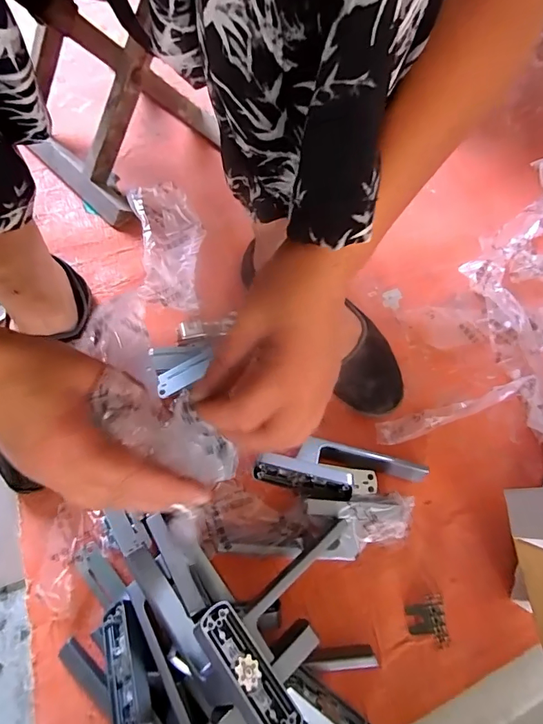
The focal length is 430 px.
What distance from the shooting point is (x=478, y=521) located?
1.479ft

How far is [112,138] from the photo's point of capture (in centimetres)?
56.5

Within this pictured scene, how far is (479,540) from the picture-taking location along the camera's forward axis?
442mm

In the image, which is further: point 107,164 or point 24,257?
point 107,164

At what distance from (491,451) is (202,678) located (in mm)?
373

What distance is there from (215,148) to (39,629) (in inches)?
25.60

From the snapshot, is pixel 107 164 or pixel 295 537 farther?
pixel 107 164

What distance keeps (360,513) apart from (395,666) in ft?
0.446

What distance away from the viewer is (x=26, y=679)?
0.379 meters

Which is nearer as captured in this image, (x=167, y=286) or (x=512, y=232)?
(x=167, y=286)

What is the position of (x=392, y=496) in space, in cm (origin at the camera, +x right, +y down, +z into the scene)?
(12.3, 13.6, 43.1)

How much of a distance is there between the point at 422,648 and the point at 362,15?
0.471 meters

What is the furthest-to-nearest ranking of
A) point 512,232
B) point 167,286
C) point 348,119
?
point 512,232 → point 167,286 → point 348,119

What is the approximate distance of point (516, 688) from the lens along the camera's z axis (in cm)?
37.9

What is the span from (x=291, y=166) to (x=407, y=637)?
0.420 metres

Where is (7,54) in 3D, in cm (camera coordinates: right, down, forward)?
(-13.7, -15.9, 22.0)

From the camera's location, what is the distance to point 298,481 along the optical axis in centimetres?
42.3

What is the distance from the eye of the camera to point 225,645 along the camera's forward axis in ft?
1.051

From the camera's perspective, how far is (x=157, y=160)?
25.54 inches

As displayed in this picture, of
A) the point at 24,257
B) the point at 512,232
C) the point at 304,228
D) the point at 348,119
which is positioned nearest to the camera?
the point at 348,119

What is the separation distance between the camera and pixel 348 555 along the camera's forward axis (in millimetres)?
411

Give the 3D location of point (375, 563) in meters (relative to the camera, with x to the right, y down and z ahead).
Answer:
(0.104, 0.203, 0.429)

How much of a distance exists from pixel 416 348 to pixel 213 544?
0.324 meters
